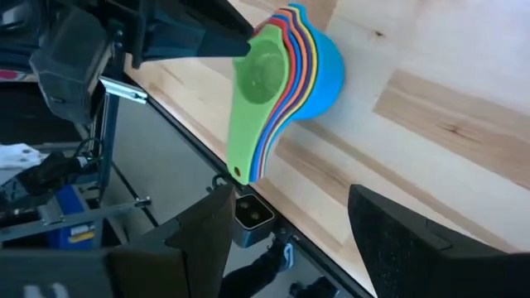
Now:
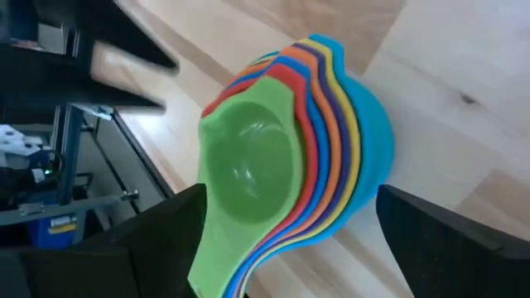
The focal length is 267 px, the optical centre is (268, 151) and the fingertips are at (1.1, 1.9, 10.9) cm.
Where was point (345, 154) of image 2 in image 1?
[309, 58]
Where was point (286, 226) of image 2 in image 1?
[283, 98]
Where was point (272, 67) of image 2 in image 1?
[270, 19]
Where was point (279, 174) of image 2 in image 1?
[276, 78]
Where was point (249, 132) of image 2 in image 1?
[263, 59]
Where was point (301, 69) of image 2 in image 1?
[284, 19]
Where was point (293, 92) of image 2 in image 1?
[281, 29]
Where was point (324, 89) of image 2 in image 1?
[296, 28]
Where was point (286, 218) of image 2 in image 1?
[282, 94]
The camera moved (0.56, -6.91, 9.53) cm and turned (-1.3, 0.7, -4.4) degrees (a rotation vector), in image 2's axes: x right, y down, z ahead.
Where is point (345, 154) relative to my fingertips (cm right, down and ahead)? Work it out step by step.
Match in image 1: (309, 58)
Lens distortion: small
With the camera's turn undone = (309, 58) rotated by (1.3, -0.7, 4.4) degrees = (313, 55)
Parallax in y = 55 - 154 = -99 px
Pixels from centre = 55 - 151 = -96 px
Depth = (focal length * move down - pixels from centre * move ahead) / parallax = (267 * (-6.91) - (-96) * 9.53) / (-99) = (-1844.97 - (-914.88)) / (-99) = -930.09 / (-99) = 9.4 cm
Right of the camera = (x - centre x) * depth / focal length = (345 - 268) * 9.4 / 267 = 2.7 cm
Down from the camera = (y - centre y) * depth / focal length = (154 - 151) * 9.4 / 267 = 0.1 cm
Offset = (right, down, depth) - fingertips = (2.7, 0.1, 9.4) - (1.1, 1.9, 10.9) = (1.6, -1.8, -1.5) cm
Between the fingers? no
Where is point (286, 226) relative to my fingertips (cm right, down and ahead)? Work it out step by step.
Match in image 1: (283, 98)
Lens distortion: small
With the camera's turn undone = (283, 98) rotated by (1.3, -0.7, 4.4) degrees = (284, 93)
Parallax in y = 93 - 226 = -133 px
Pixels from centre = 93 - 151 = -58 px
Depth = (focal length * move down - pixels from centre * move ahead) / parallax = (267 * (-6.91) - (-58) * 9.53) / (-133) = (-1844.97 - (-552.74)) / (-133) = -1292.23 / (-133) = 9.7 cm
Right of the camera = (x - centre x) * depth / focal length = (286 - 268) * 9.7 / 267 = 0.7 cm
Down from the camera = (y - centre y) * depth / focal length = (226 - 151) * 9.7 / 267 = 2.7 cm
Offset = (right, down, depth) - fingertips = (0.7, 2.7, 9.7) - (1.1, 1.9, 10.9) = (-0.4, 0.8, -1.2) cm
Between the fingers? yes
